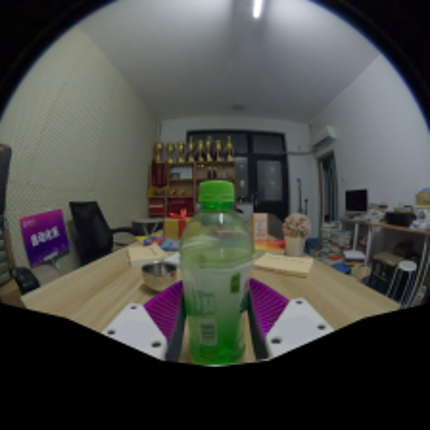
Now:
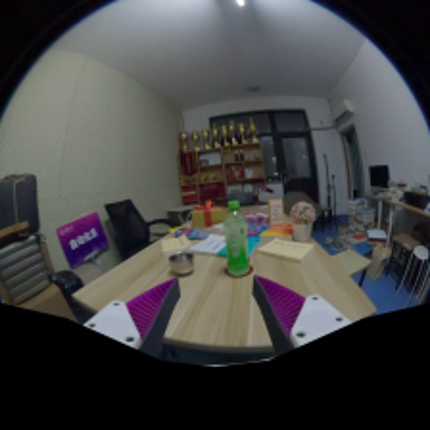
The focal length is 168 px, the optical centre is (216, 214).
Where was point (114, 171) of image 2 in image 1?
[84, 168]
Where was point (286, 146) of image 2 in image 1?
[260, 169]
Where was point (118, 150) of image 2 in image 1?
[92, 146]
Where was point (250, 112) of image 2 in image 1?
[229, 130]
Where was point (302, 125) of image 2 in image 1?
[279, 149]
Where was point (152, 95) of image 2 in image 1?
[137, 97]
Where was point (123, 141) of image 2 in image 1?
[100, 138]
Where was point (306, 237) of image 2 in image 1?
[300, 251]
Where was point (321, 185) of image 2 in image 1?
[292, 209]
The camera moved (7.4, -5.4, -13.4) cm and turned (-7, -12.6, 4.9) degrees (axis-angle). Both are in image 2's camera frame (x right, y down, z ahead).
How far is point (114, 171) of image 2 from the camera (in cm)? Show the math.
Same point in image 1: (84, 168)
Lens distortion: too large to triangulate
Estimated depth ≈ 172.3 cm
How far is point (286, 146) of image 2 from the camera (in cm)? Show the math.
Same point in image 1: (260, 169)
Lens distortion: too large to triangulate
Estimated depth ≈ 325.0 cm
